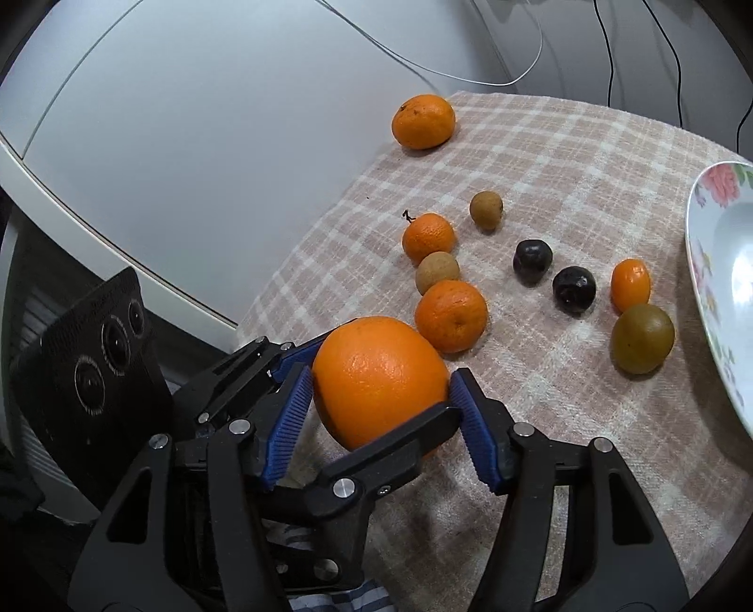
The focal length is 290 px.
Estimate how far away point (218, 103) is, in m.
0.219
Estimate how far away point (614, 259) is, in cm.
12.5
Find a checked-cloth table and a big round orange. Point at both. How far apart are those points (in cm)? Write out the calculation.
Checked-cloth table: at (564, 156), depth ≈ 17.7 cm
Big round orange: at (379, 382), depth ≈ 10.5 cm
Offset in the image plane ≈ 20.8 cm
Depth offset = 17.7 - 10.5 = 7.2 cm
Total distance = √(offset in the image plane² + depth offset²) = √(20.8² + 7.2²) = 22.0 cm
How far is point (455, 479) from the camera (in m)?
0.119
